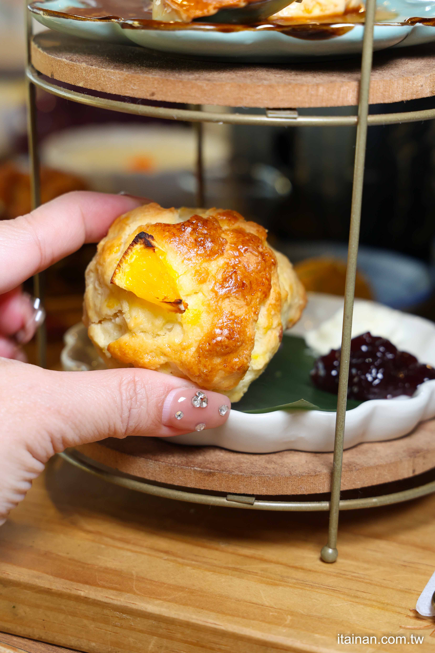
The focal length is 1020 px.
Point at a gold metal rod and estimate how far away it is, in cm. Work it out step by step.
Position in the image: (34, 187)
Endpoints: (26, 10), (42, 365)
Size in the image = √((42 − 26)² + (365 − 10)²) = 355 px
Physical size ≈ 11.5 cm
Distance = focal length × physical size ÷ size in the image = 1020 × 11.5 ÷ 355 = 33.0 cm
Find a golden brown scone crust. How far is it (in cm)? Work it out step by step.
Position in the image: (209, 290)
Endpoints: (86, 286), (301, 309)
Size in the image = √((301 − 86)² + (309 − 286)²) = 216 px
Physical size ≈ 6.2 cm
Distance = focal length × physical size ÷ size in the image = 1020 × 6.2 ÷ 216 = 29.3 cm
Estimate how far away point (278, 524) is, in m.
0.319
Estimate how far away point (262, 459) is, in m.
0.303
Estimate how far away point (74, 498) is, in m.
0.331
